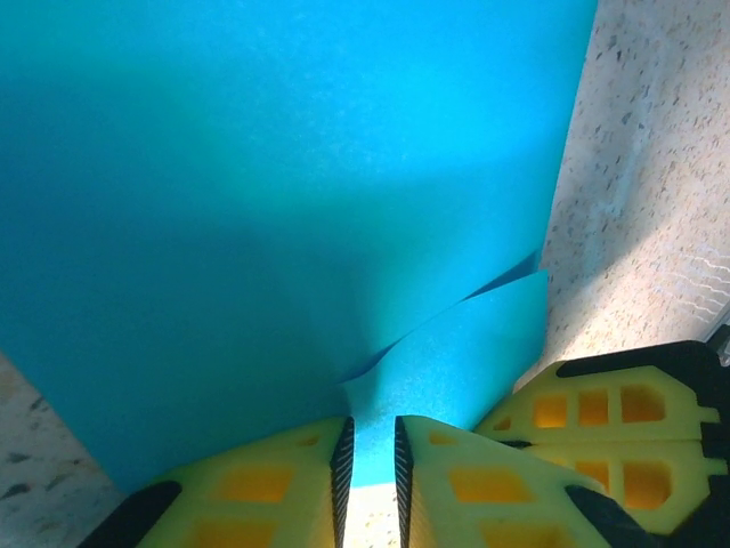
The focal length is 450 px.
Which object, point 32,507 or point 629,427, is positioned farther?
point 629,427

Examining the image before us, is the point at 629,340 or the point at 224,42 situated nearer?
the point at 224,42

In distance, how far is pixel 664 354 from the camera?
0.115 metres

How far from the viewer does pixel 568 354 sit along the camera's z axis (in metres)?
0.167

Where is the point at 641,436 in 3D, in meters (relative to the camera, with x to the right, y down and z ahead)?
(0.065, 0.039, 0.104)

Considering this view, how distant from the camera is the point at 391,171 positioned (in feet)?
0.232

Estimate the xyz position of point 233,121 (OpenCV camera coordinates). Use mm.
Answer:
(-15, -18, 52)

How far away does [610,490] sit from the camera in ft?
0.331

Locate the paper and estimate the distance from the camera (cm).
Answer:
(228, 228), 5.7 cm

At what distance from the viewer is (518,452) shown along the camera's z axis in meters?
0.071

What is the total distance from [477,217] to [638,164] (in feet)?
0.259

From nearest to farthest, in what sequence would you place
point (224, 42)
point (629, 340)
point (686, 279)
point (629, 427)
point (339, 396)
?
point (224, 42)
point (339, 396)
point (629, 427)
point (629, 340)
point (686, 279)

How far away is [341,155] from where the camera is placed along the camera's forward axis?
63mm

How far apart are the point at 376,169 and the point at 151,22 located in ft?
0.116

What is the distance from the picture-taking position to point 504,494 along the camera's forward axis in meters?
0.066

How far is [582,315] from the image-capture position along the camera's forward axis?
15.9cm

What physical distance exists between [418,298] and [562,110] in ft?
0.170

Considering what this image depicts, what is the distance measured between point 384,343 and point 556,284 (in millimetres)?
70
